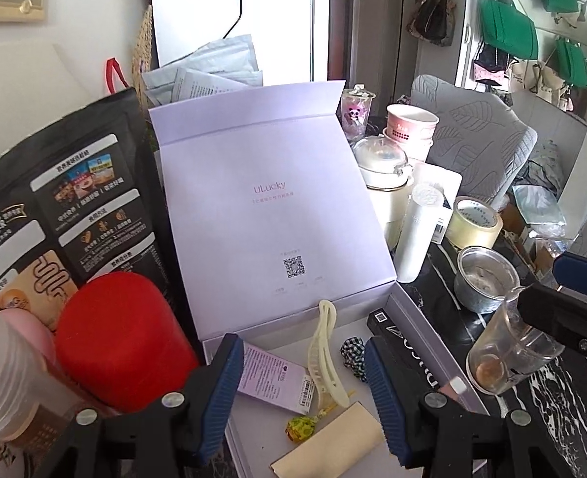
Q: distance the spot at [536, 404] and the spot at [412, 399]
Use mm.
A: 348
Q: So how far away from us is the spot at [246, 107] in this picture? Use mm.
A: 320
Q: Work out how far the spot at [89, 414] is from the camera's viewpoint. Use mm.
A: 60
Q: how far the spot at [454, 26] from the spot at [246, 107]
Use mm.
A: 1993
